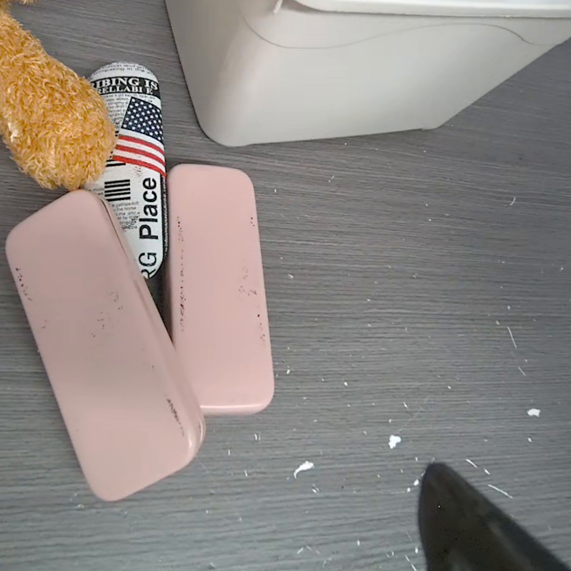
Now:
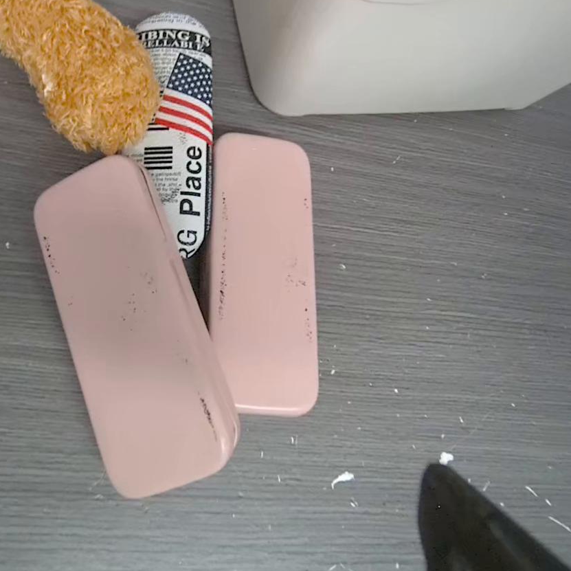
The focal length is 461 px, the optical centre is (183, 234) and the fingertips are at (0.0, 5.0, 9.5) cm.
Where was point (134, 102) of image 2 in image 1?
[92, 142]
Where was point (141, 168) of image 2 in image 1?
[103, 200]
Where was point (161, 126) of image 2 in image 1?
[118, 162]
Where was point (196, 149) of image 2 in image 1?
[151, 180]
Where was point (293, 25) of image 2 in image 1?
[228, 68]
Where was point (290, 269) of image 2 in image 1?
[241, 281]
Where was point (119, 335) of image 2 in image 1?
[91, 350]
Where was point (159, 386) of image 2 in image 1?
[130, 393]
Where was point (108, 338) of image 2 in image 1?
[80, 354]
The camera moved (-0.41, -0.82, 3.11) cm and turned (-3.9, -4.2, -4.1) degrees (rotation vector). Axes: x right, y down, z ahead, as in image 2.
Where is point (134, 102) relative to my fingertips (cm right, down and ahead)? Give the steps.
In image 1: (92, 142)
Lens distortion: small
Corrected for the turn = (92, 142) rotated by (3.9, 4.2, 4.1) degrees = (133, 105)
Shift in y = 105 - 102 = 3 px, too small to triangulate
Depth ≈ 25.4 cm
Right of the camera ≈ -2.7 cm
Down from the camera ≈ -6.8 cm
From the fingertips = (right, down, depth) - fingertips = (-2.7, -6.8, 25.4) - (0.0, 5.0, 9.5) = (-2.7, -11.8, 15.9) cm
Would closing now pinch that exact spot? no
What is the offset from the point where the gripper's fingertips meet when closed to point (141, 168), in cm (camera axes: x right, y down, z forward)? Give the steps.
In image 1: (103, 200)
Lens distortion: small
Corrected for the turn = (103, 200) rotated by (3.9, 4.2, 4.1) degrees = (141, 164)
Shift in y = 164 - 168 = -4 px, too small to triangulate
Depth ≈ 25.6 cm
Right of the camera ≈ -2.3 cm
Down from the camera ≈ -3.4 cm
From the fingertips = (right, down, depth) - fingertips = (-2.3, -3.4, 25.6) - (0.0, 5.0, 9.5) = (-2.3, -8.4, 16.1) cm
Would closing now pinch that exact spot? no
